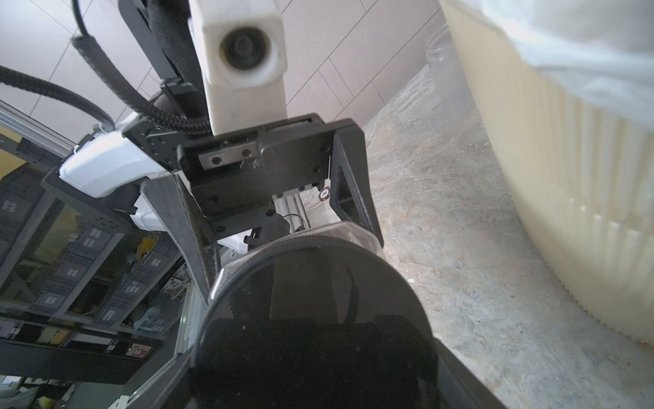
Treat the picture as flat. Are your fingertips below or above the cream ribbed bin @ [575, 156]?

Below.

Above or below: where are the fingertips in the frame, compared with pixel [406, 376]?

Above.

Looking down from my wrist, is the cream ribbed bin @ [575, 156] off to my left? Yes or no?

No.

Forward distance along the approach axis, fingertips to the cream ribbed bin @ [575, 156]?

3.1 centimetres.

